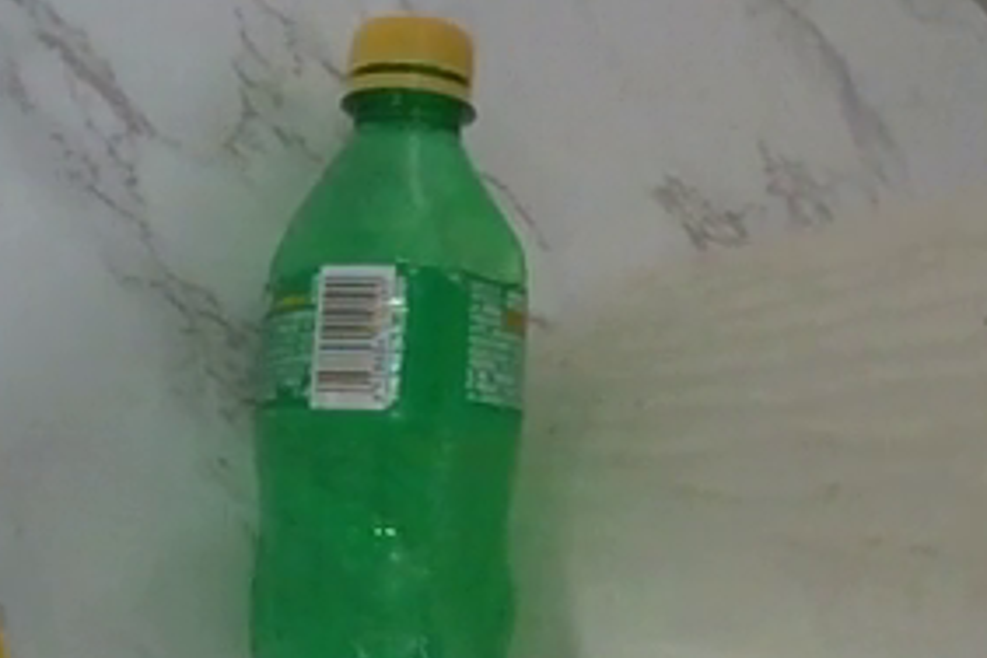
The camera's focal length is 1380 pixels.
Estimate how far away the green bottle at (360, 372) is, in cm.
30.4
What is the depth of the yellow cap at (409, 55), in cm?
32.7
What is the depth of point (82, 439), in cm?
30.1
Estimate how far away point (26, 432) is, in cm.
29.3
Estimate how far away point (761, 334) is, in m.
0.31
